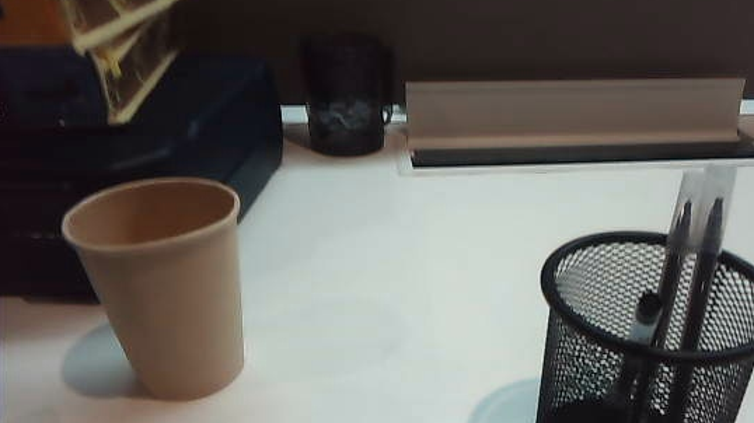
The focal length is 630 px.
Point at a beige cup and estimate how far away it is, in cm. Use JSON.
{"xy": [159, 294], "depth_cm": 28.6}
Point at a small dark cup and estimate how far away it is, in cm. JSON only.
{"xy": [345, 94], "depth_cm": 59.9}
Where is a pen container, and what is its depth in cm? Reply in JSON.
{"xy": [656, 378], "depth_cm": 22.0}
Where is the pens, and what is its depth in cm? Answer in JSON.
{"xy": [708, 238], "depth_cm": 26.4}
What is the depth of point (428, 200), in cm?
54.5
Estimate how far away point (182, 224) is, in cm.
33.3
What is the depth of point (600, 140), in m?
0.686
